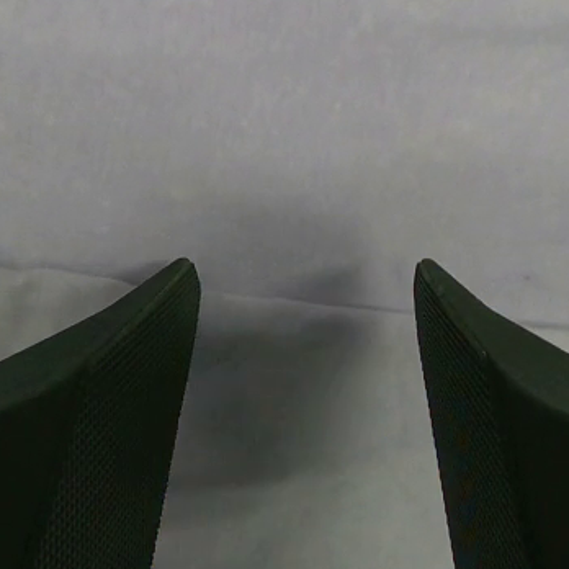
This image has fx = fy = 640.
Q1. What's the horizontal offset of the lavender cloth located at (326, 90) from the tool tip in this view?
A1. right by 0.6 cm

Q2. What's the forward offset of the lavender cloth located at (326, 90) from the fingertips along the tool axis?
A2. 4.7 cm

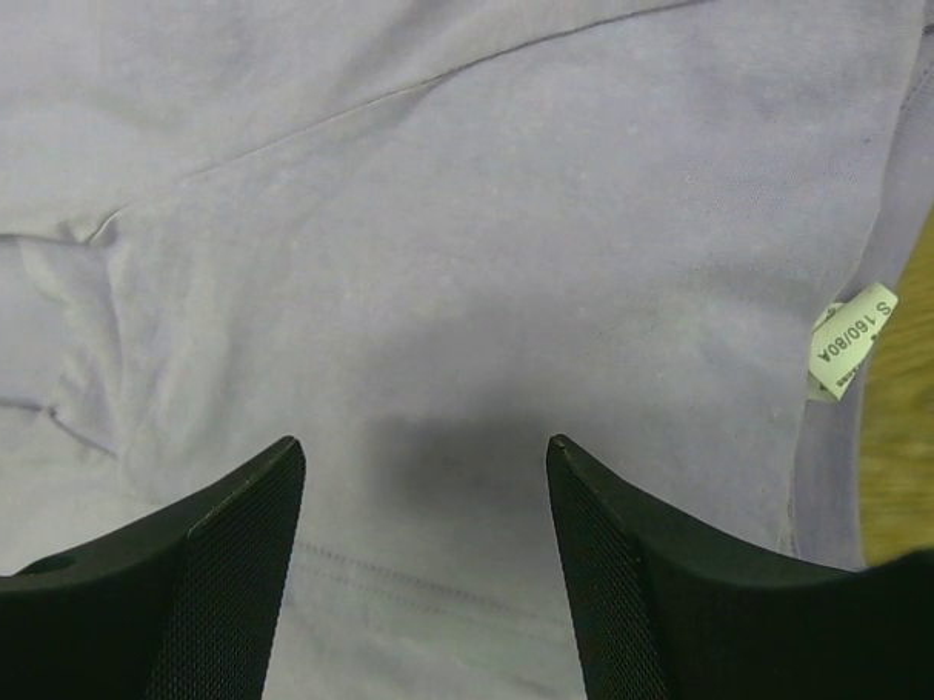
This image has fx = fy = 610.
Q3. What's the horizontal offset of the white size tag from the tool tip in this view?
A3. right by 10.8 cm

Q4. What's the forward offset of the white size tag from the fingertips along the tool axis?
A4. 2.1 cm

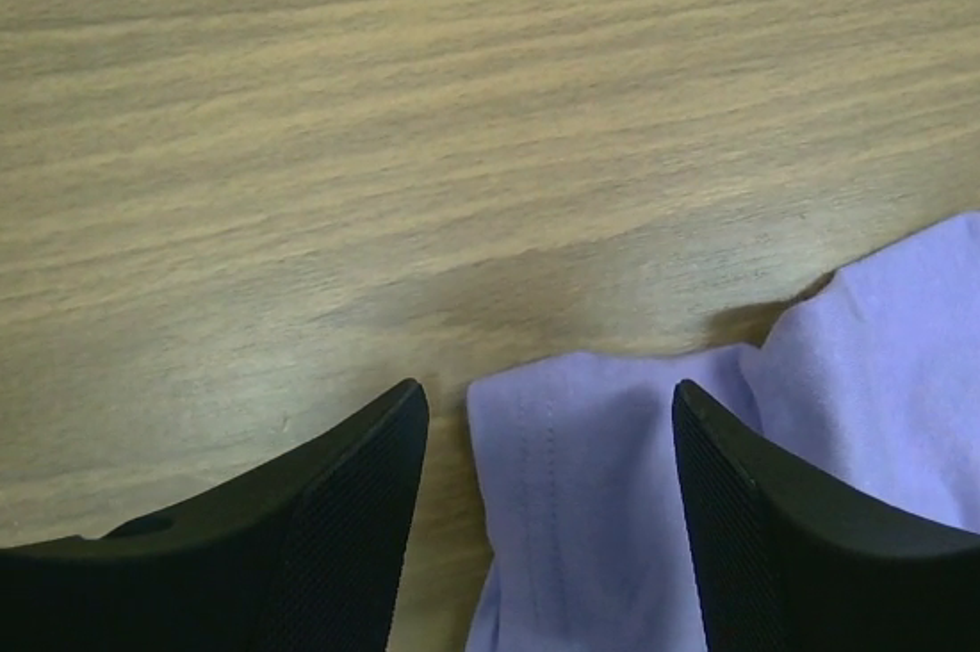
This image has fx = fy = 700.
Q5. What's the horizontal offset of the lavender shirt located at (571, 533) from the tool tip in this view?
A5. right by 0.5 cm

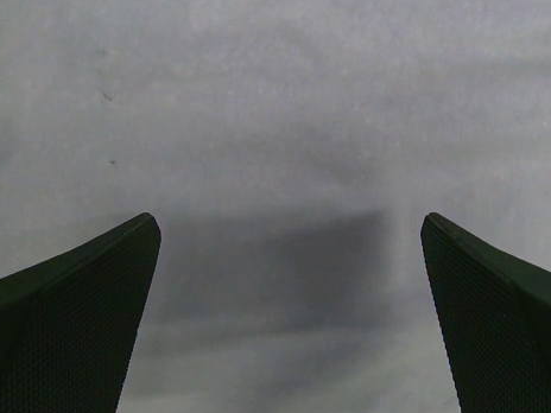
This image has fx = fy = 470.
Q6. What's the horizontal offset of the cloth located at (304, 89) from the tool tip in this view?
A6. right by 0.5 cm

